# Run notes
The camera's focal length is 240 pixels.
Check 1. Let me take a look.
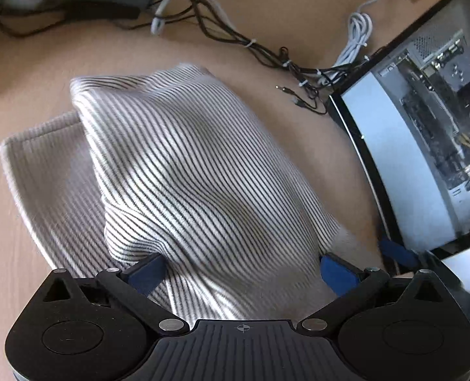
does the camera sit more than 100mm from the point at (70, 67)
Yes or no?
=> yes
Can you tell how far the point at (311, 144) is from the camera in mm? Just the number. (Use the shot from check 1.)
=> 330
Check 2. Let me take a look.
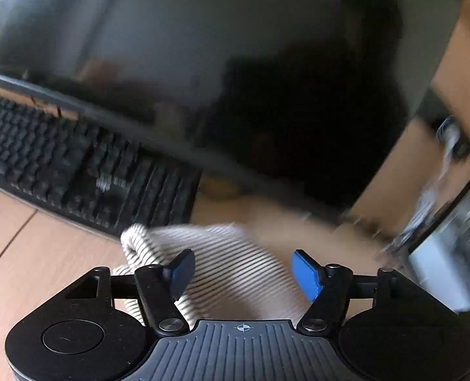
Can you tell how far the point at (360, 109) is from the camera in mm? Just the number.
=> 238
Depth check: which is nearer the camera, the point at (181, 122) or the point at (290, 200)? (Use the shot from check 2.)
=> point at (181, 122)
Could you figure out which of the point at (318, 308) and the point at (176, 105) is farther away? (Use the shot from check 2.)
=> point at (176, 105)
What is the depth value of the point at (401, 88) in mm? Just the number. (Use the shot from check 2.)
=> 222
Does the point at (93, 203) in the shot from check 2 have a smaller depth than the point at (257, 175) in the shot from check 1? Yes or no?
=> no
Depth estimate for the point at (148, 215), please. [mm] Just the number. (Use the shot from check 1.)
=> 128
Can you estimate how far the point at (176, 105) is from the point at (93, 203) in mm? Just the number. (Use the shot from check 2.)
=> 136
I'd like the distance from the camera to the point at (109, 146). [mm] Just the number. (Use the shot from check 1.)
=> 125
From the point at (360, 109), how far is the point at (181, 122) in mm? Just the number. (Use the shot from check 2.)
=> 196
